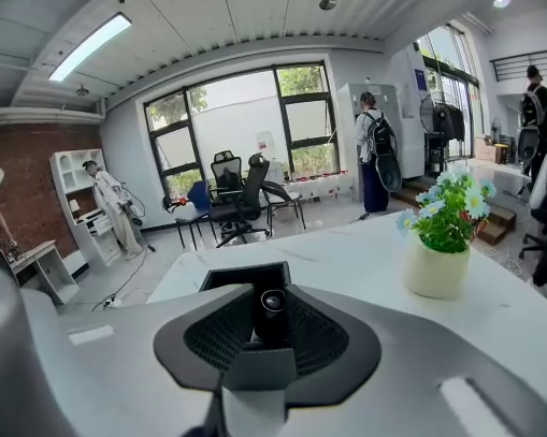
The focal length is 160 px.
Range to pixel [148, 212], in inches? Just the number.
109.7
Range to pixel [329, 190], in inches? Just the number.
103.3
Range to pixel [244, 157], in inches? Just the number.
110.5
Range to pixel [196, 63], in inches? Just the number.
71.0
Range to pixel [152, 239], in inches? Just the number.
97.5
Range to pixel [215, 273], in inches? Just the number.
6.7
